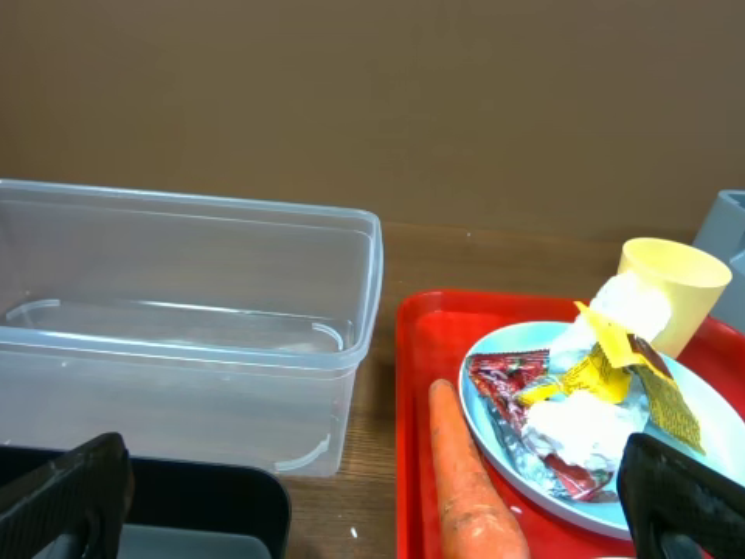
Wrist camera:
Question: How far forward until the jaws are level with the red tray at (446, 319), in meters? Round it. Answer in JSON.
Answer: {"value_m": 0.31}

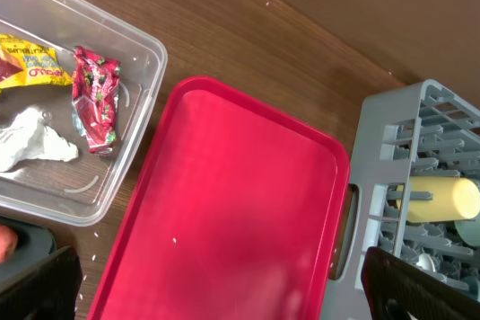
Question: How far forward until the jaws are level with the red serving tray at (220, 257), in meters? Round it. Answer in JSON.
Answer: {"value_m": 0.21}

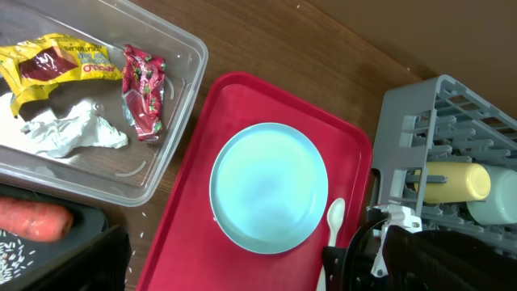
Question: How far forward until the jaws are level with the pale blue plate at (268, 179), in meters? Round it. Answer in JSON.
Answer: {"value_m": 0.26}

